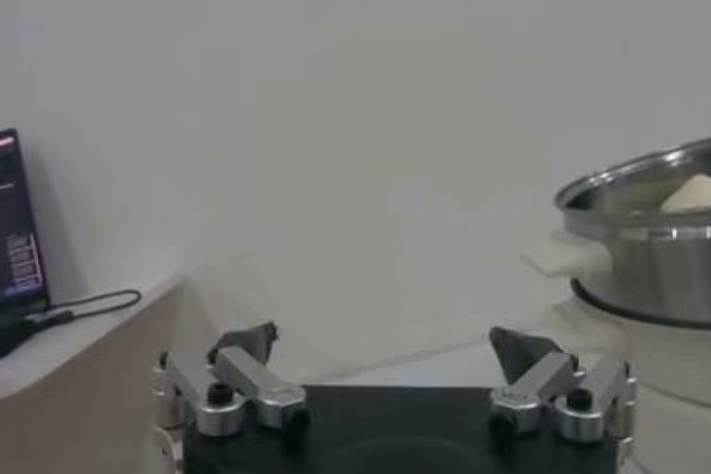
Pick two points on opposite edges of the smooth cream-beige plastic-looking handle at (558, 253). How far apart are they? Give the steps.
Physical size ≈ 6.0 cm
Endpoints: (522, 255), (607, 251)
Apparent size = √((607 - 522)² + (255 - 251)²) = 85 px
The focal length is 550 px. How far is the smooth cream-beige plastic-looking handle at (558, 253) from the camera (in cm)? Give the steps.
Depth = focal length × physical size / apparent size = 550 × 6.0 / 85 = 38.8 cm
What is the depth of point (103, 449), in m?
0.808
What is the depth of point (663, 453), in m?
0.362
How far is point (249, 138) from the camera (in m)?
0.739
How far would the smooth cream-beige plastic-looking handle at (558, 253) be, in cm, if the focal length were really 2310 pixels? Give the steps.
Depth = focal length × physical size / apparent size = 2310 × 6.0 / 85 = 163.1 cm
